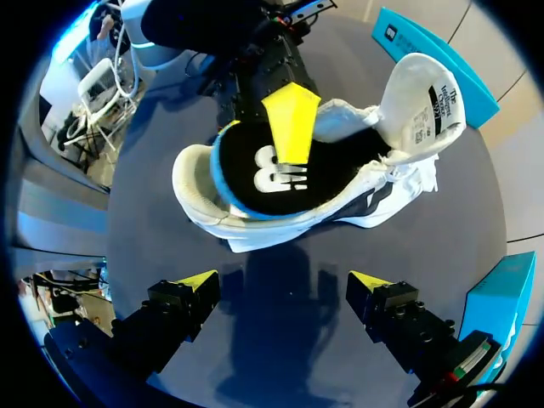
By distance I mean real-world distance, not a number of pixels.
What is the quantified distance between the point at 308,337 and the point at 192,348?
156 millimetres

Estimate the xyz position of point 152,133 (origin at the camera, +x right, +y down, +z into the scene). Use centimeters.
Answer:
(-22.5, -12.9, 22.6)

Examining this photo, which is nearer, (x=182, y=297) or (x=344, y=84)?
(x=182, y=297)

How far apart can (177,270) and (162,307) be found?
15.3 cm

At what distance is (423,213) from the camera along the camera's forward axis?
0.203m

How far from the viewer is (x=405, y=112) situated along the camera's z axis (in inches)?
3.39

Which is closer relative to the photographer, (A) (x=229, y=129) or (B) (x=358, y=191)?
(A) (x=229, y=129)

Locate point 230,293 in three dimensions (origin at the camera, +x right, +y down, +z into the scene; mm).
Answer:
(-60, 96, 181)

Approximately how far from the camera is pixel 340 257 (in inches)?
7.53

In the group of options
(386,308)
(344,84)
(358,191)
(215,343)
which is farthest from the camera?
(344,84)

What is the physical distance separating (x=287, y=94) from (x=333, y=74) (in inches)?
11.20

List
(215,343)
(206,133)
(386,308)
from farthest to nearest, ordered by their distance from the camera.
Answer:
(206,133)
(215,343)
(386,308)

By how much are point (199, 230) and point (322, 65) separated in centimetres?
36.4

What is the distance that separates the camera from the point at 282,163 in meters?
0.089

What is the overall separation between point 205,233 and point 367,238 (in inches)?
7.58

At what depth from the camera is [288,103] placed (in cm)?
7.5

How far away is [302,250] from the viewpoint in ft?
0.632

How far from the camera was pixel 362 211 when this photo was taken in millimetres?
149

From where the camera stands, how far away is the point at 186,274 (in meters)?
0.184

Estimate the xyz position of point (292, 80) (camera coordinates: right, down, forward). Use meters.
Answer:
(0.004, -0.064, 0.072)

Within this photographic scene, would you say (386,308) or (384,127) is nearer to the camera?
(386,308)

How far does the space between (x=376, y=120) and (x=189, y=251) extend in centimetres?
22.9

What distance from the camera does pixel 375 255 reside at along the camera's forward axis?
0.192 m
